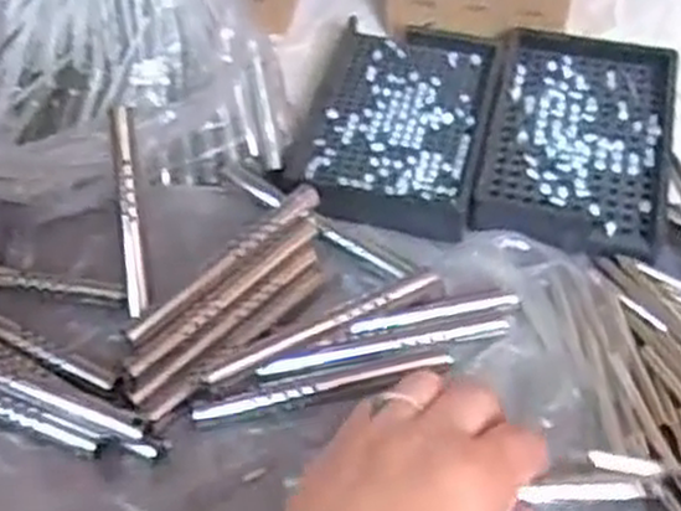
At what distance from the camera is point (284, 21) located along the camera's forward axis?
568 millimetres

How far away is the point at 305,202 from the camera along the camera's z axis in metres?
0.438

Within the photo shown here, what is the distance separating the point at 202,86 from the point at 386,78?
0.353 ft

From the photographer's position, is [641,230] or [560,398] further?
[641,230]

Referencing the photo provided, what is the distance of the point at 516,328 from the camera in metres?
0.424

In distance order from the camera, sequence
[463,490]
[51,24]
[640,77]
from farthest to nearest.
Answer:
[640,77], [51,24], [463,490]

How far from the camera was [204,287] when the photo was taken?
0.417 m

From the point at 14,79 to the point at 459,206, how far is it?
0.727 feet

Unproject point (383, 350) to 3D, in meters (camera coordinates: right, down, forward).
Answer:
(0.019, 0.041, 0.414)

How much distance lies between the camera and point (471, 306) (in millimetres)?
430

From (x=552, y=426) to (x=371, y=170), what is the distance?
0.156 m

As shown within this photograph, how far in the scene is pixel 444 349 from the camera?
1.371 ft

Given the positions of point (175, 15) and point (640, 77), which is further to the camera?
point (640, 77)

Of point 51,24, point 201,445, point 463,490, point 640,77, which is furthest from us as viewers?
point 640,77

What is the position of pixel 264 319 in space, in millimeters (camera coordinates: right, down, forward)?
(-34, 28, 426)

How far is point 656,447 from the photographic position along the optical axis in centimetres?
38.9

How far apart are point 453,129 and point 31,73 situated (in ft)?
0.693

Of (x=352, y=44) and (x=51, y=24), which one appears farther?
(x=352, y=44)

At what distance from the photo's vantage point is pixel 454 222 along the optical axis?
1.508ft

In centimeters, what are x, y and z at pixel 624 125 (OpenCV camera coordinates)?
(14.6, -6.7, 49.8)

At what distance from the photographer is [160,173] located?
0.480 m

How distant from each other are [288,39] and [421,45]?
0.081 meters

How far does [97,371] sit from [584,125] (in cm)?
27.4
